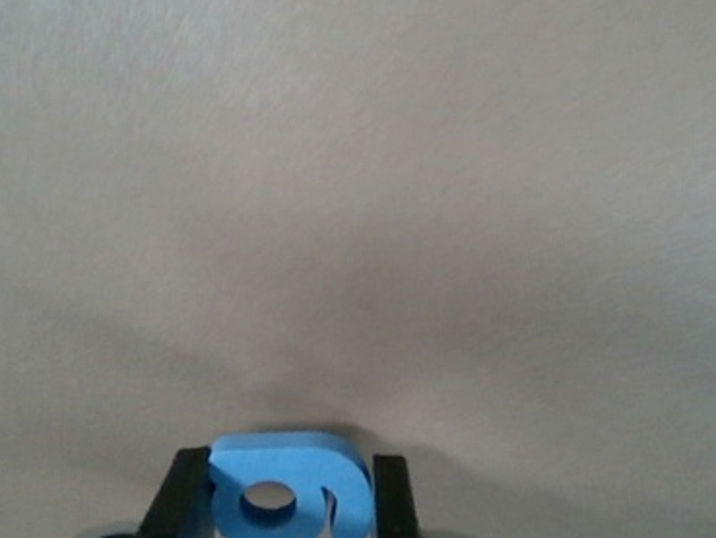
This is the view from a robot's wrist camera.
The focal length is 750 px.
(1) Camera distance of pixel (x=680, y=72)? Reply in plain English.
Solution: Measured from the camera, pixel (x=680, y=72) is 15.6 cm away.
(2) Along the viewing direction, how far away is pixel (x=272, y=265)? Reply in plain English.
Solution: In camera coordinates, pixel (x=272, y=265) has a depth of 16.6 cm.
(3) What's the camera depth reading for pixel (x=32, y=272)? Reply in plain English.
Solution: In camera coordinates, pixel (x=32, y=272) has a depth of 16.8 cm.
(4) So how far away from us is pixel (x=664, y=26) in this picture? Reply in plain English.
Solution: The distance between the lens and pixel (x=664, y=26) is 15.5 cm.
